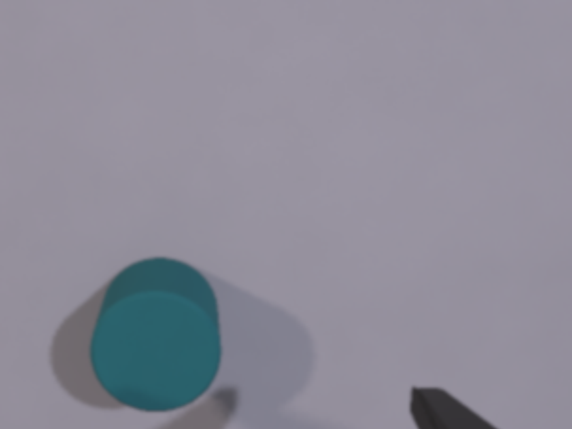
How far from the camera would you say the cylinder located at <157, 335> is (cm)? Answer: 19.3 centimetres
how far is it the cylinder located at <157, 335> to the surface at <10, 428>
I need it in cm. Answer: 6.7 centimetres
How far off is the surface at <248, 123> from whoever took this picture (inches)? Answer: 8.4 inches
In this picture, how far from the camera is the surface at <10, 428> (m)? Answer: 0.226 metres
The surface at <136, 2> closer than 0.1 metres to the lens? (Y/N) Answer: N
